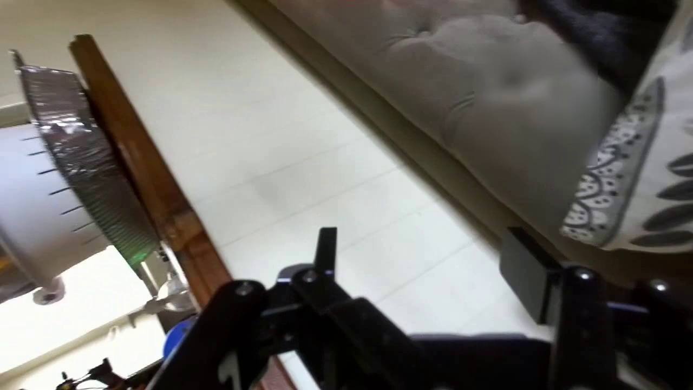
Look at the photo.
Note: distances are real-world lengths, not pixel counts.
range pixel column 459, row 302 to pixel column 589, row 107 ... 0.274 m
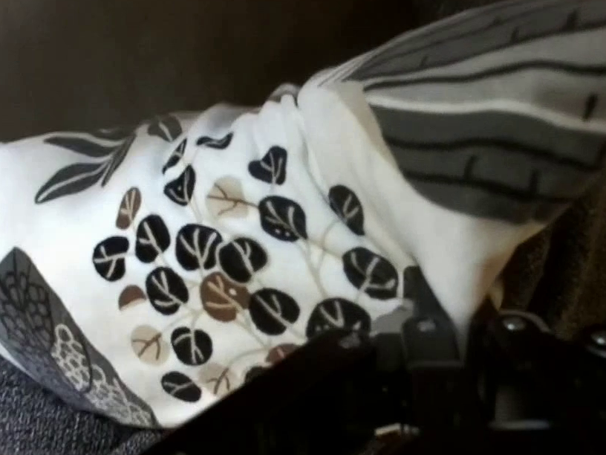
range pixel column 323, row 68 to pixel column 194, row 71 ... 0.121 m
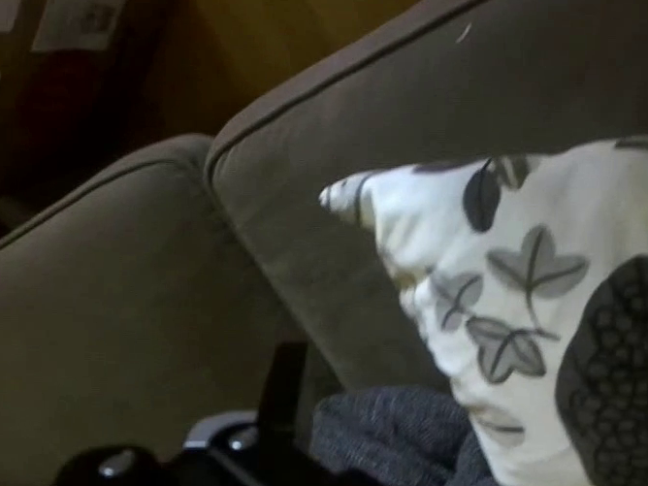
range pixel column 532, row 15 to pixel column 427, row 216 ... 0.221 m
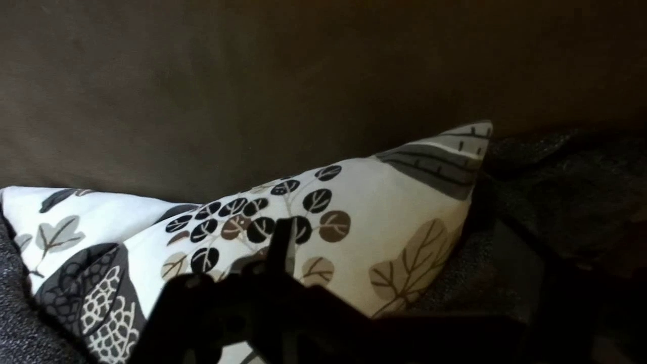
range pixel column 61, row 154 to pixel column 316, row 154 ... 0.207 m
